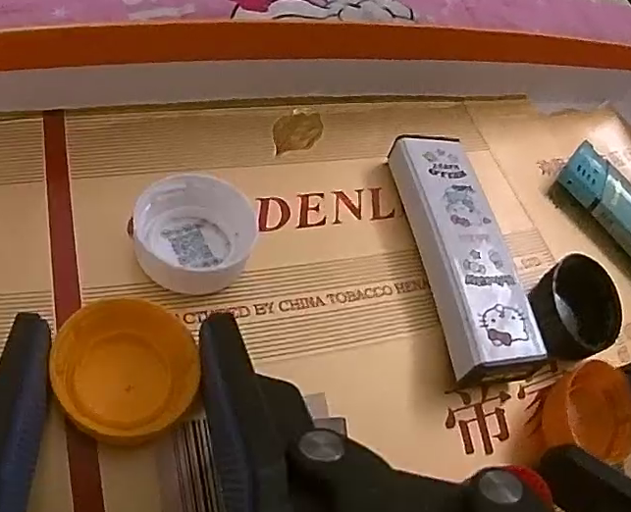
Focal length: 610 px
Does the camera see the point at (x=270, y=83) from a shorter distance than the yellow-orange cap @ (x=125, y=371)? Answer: no
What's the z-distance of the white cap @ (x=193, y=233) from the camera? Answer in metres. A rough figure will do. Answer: approximately 0.15 metres
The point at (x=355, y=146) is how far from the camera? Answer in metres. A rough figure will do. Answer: approximately 0.19 metres
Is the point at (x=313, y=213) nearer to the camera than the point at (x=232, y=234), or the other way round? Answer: the point at (x=232, y=234)
